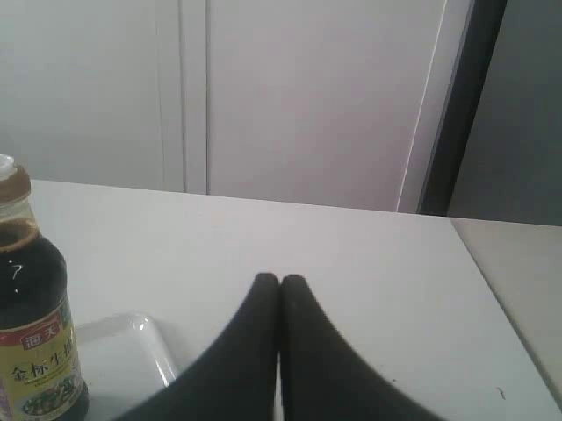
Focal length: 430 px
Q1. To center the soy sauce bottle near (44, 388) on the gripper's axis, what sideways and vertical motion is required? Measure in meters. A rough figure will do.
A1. Go 0.17 meters to the left and 0.17 meters down.

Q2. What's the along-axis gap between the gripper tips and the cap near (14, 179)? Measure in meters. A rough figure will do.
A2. 0.15 meters along the approach axis.

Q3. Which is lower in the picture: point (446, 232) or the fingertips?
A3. In the picture, the fingertips appear lower than point (446, 232).

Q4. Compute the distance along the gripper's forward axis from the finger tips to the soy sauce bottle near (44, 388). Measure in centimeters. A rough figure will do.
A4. 14 centimeters.

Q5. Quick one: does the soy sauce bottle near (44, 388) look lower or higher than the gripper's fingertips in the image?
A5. The soy sauce bottle near (44, 388) is lower in the image.

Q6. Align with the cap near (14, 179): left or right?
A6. The answer is left.

